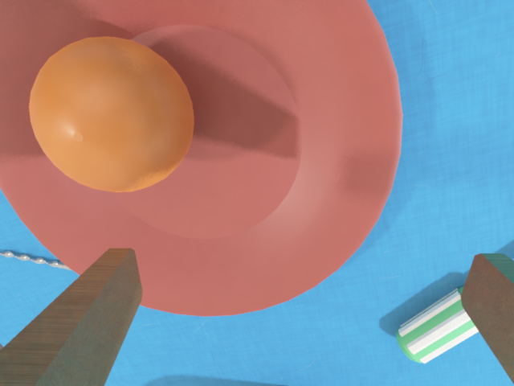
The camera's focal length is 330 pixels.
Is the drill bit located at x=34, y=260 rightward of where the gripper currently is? no
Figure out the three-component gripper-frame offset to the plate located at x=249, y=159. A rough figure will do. left by 18 mm, up by 4 mm and forward by 80 mm
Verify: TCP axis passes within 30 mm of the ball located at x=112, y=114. no
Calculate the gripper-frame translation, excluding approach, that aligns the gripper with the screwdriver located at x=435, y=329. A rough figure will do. right by 83 mm and down by 85 mm
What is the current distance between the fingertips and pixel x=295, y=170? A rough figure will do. 79 mm
